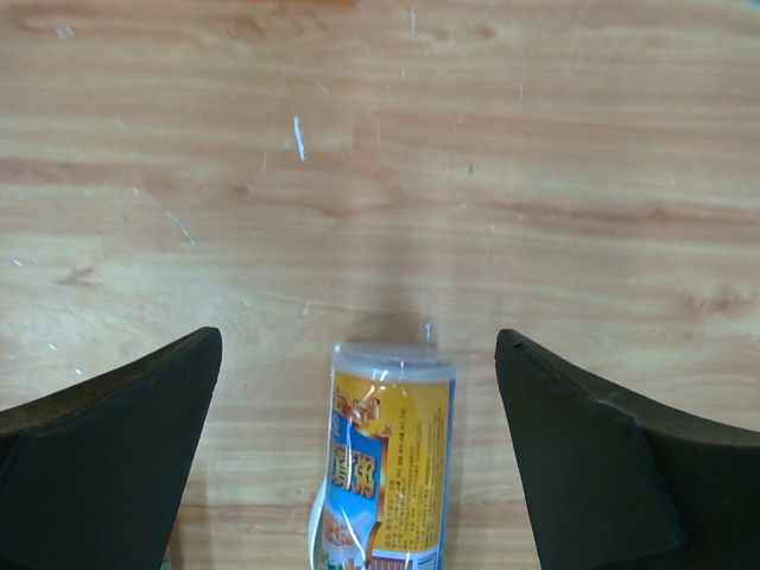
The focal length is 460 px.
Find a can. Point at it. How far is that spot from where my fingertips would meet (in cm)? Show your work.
Where the fingertips would meet: pixel (356, 342), depth ≈ 14.9 cm
Can: pixel (392, 406), depth ≈ 21.9 cm
Ahead = object depth − fingertip depth = 21.9 − 14.9 = 7.0 cm
Right of the fingertips ≈ 1.4 cm
Down from the fingertips ≈ 4.0 cm
Straight-line distance = √(ahead² + right² + down²) = √(7.0² + 1.4² + 4.0²) = 8.2 cm
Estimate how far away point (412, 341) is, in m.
0.28
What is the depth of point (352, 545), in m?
0.22
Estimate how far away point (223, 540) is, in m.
0.28
